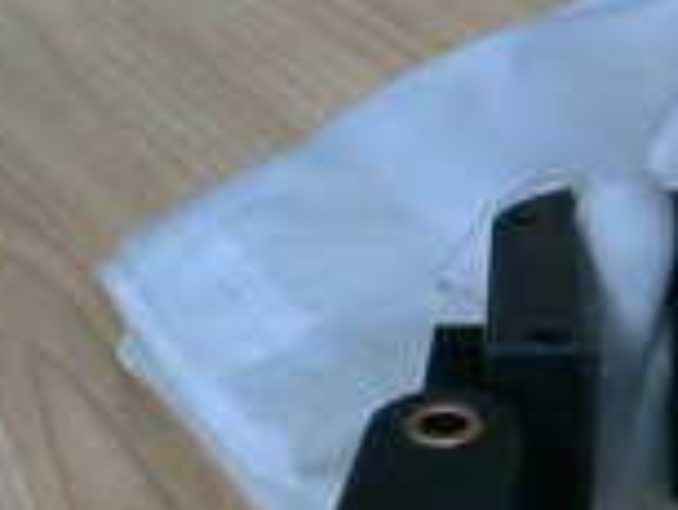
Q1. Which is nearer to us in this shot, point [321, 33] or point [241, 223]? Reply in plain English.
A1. point [241, 223]

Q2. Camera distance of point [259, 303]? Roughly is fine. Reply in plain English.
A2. I'd estimate 0.22 m.

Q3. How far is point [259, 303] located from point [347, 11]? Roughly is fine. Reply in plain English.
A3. They're about 0.10 m apart.

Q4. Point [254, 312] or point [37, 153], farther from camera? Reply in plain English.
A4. Point [37, 153].

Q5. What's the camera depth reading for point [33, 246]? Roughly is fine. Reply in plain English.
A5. I'd say 0.25 m.

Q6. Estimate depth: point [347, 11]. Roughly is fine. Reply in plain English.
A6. 0.28 m or so.

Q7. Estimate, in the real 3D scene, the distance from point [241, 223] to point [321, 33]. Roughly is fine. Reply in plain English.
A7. 0.07 m

